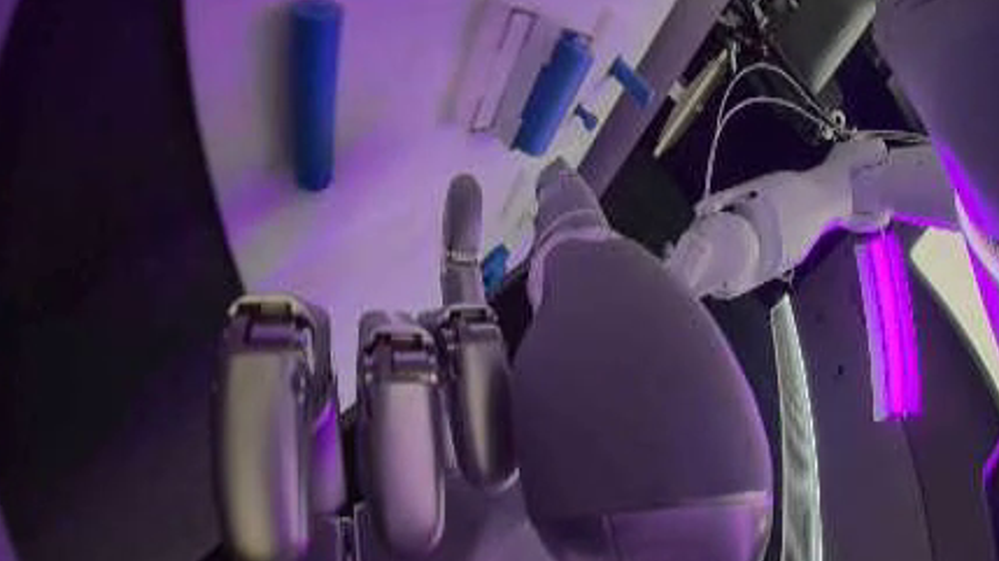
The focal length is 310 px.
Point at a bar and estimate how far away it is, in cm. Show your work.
Location: (555, 91)
Opposite edges: (523, 152), (582, 36)
Size in the image = sqrt((582 - 523)^2 + (152 - 36)^2) = 130 px
Real size ≈ 6.2 cm
Distance from the camera = focal length * real size / size in the image = 310 * 6.2 / 130 = 14.8 cm
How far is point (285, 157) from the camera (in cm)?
9.0
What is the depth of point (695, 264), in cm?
33.7
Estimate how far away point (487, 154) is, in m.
0.204
